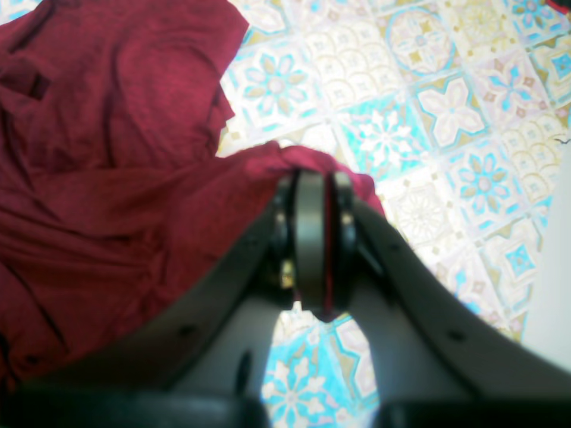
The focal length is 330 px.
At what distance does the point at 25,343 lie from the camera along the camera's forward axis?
10.35 inches

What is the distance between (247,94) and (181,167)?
0.097m

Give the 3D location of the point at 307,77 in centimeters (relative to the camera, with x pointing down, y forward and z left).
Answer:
(-14.0, 33.4, -2.3)

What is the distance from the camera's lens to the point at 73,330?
0.878 ft

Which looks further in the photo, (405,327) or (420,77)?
(420,77)

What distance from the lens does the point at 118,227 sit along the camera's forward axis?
0.912 feet

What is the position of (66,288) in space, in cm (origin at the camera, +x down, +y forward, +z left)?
(5.8, 27.3, 17.0)

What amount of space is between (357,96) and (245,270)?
0.306m

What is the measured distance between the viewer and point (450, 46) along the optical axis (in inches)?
14.26

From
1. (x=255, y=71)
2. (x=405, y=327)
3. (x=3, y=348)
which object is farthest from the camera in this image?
(x=255, y=71)

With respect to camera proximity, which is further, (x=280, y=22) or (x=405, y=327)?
(x=280, y=22)

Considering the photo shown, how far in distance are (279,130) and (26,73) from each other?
0.218 m

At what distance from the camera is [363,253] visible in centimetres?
8.4

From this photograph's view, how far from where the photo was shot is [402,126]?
33.7cm

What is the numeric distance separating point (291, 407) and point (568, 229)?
13.96 inches

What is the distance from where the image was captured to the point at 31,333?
0.265 meters

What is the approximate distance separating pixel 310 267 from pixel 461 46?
398mm

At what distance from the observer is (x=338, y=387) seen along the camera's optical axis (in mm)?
281

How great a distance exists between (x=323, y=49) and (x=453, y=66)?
0.506 ft

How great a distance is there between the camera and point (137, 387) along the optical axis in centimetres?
4.6

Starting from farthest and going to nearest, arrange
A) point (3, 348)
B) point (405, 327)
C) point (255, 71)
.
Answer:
point (255, 71)
point (3, 348)
point (405, 327)

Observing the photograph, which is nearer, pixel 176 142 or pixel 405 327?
pixel 405 327

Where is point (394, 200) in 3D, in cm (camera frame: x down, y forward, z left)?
(-1.4, 32.0, -11.1)
